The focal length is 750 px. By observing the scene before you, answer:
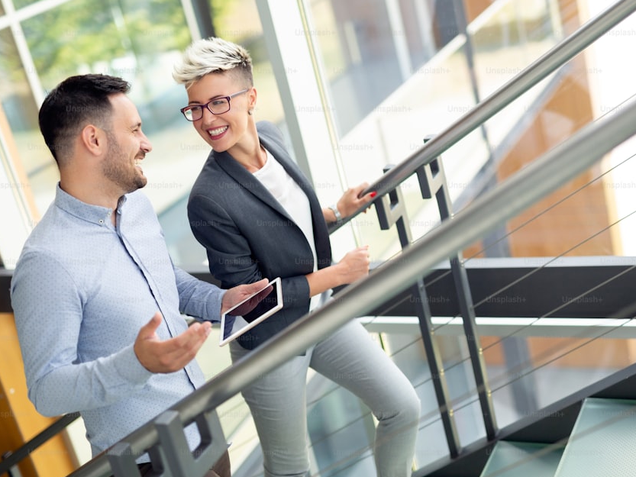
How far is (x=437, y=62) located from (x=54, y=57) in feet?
6.55

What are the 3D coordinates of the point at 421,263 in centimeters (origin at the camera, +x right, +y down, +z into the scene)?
(15, 4, 113)

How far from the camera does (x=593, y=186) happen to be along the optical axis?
3.04m

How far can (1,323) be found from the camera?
3.15m

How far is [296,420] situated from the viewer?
2031 millimetres

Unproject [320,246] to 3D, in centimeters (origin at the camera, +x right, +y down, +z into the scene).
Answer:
(1, 2, 215)

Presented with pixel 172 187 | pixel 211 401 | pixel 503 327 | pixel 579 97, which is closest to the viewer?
pixel 211 401

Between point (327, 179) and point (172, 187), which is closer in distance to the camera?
point (327, 179)

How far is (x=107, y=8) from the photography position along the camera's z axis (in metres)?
4.08

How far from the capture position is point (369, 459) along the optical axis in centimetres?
346

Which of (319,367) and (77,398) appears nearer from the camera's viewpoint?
(77,398)

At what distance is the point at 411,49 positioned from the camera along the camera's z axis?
10.6ft

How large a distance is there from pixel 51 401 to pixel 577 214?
223 cm

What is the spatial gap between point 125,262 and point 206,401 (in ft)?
1.99

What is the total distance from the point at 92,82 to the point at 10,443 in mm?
2005

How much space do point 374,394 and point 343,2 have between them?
1891 millimetres

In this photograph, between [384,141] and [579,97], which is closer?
[579,97]

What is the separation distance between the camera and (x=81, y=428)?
3460 millimetres

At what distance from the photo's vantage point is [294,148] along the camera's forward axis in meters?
3.07

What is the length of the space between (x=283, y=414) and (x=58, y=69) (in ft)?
8.64

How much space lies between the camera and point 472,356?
225cm

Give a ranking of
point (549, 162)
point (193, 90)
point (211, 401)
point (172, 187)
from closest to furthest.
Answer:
point (549, 162)
point (211, 401)
point (193, 90)
point (172, 187)

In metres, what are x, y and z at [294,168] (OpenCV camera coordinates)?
(-0.07, -0.20, 2.12)
